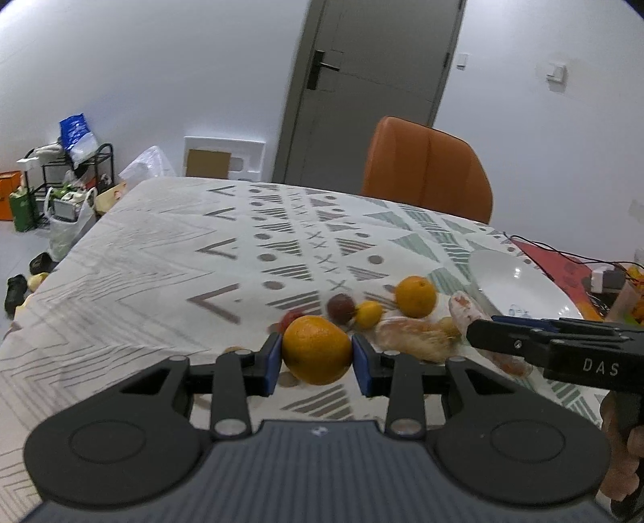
[request] i need the depth for point [372, 75]
Report lengths in metres. A rough figure will do.
[reply] 1.4 m
[request] What distance is there between point [309, 93] and point [301, 306]? Report lengths in metres. A rough figure will do.
[reply] 1.5 m
[request] How far do you reckon point [438, 68] is from point [228, 212]? Report lengths in metres. A rough figure will do.
[reply] 1.7 m
[request] depth check: point [301, 306] beyond point [438, 68]? True or false?
[reply] False
[request] For the log: distance between point [372, 75] and point [273, 87]? Report lengths in metres. A rough figure will do.
[reply] 0.5 m
